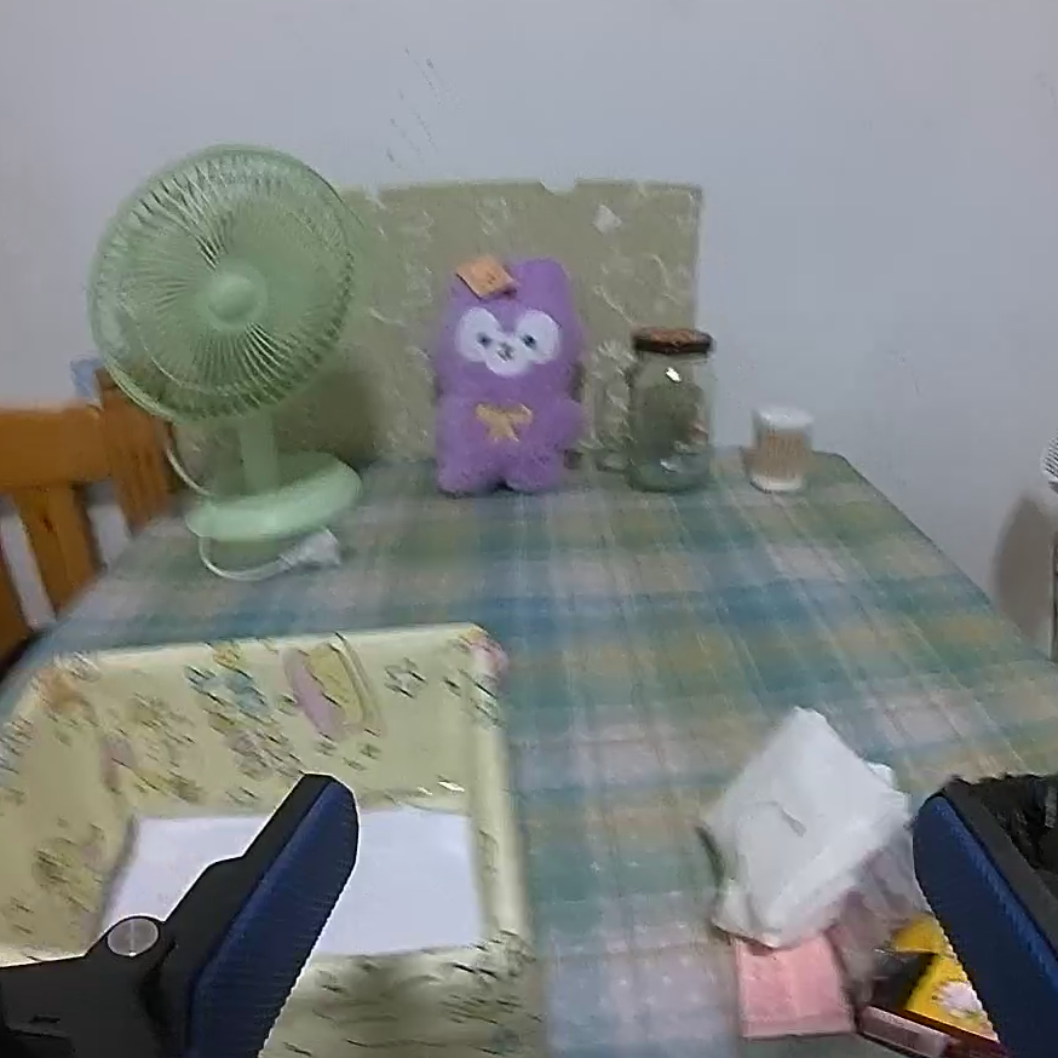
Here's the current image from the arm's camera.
Judging by the image, how wide do you think the purple plush toy is (inches)? Round it. Reply in plain English.
5 inches, roughly.
Which one's further back, the green desk fan or the yellow cartoon-print storage box? Reply in plain English.
The green desk fan lies farther out.
how far the green desk fan at 222,275 from the purple plush toy at 504,356
Give it in inches. Round it. Reply in plain English.
The distance is about 10 inches.
At what distance from the camera does the purple plush toy appear (inches)? Round it. Reply in plain English.
Depth: 25 inches.
